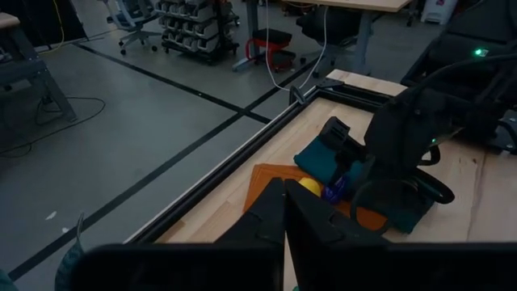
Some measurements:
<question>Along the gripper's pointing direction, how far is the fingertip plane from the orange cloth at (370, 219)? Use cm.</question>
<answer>About 25.2 centimetres, forward only.</answer>
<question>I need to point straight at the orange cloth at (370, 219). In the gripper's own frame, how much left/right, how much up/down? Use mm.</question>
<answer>Shift 163 millimetres right and 191 millimetres down.</answer>
